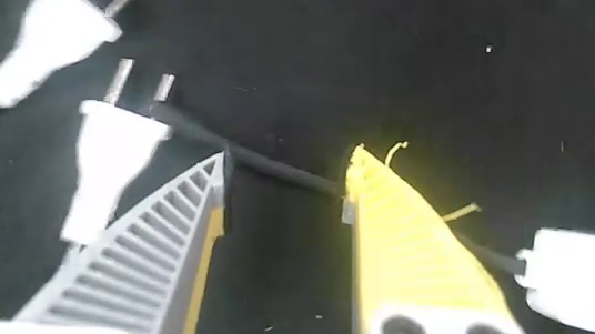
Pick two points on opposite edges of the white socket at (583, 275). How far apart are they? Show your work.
Physical size ≈ 3.0 cm
Edge pixels: (574, 327), (592, 233)
Size in the image = sqrt((592 - 574)^2 + (327 - 233)^2) = 96 px
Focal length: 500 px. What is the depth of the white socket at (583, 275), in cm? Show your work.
Distance = focal length * physical size / size in the image = 500 * 3.0 / 96 = 15.6 cm
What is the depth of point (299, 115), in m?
0.169
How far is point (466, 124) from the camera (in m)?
0.179
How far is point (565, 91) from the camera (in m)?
0.189
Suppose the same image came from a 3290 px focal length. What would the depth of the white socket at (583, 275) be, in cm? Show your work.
Distance = focal length * physical size / size in the image = 3290 * 3.0 / 96 = 102.8 cm
